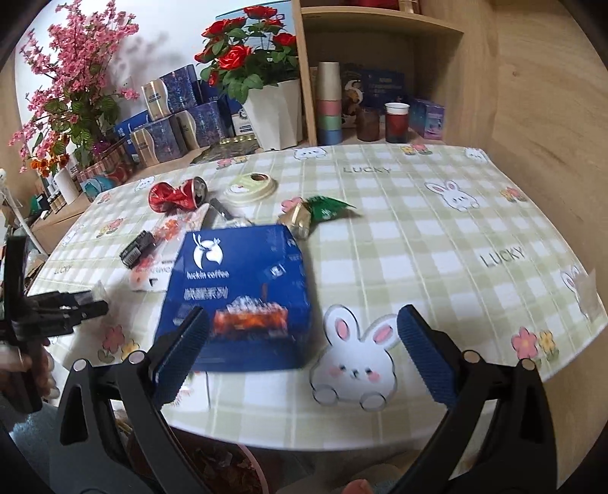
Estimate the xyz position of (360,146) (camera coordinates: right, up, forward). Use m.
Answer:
(0.130, 0.225, 0.503)

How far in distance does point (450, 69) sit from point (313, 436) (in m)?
0.807

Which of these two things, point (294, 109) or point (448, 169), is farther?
point (294, 109)

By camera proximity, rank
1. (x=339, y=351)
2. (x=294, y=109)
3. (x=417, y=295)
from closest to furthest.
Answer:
(x=339, y=351) < (x=417, y=295) < (x=294, y=109)

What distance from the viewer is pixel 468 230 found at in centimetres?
26.9

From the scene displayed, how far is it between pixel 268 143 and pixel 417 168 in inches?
15.35

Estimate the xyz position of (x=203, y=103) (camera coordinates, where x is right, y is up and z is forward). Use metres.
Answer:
(-0.355, 0.495, 0.663)

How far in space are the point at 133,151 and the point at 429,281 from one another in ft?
3.590

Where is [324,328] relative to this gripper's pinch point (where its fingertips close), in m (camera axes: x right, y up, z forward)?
(0.017, -0.040, 0.071)

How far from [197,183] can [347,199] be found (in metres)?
0.246

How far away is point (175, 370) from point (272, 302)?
5.54 inches

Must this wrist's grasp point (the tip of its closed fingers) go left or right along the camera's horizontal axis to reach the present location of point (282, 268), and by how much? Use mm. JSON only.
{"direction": "left", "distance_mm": 23}

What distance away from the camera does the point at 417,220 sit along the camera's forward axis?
29.4 cm

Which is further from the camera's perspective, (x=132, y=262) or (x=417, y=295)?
(x=132, y=262)

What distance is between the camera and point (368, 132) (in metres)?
0.591

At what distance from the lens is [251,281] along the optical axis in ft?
0.737

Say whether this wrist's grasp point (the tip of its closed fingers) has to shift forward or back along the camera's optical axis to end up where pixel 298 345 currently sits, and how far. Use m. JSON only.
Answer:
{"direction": "forward", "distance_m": 0.030}

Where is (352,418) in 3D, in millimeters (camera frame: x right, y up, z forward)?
(36, -133, 138)

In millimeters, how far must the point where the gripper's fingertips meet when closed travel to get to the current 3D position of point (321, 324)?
85

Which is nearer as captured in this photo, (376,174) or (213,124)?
(376,174)

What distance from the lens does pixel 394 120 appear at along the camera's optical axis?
1.759 ft

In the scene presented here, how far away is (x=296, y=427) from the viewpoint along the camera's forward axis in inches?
5.40

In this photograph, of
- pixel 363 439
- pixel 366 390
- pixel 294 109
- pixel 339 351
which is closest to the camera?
pixel 363 439

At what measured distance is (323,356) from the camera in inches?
7.13

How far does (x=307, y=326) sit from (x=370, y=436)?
0.105 meters

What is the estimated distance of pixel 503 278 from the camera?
20.4cm

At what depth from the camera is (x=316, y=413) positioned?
0.475ft
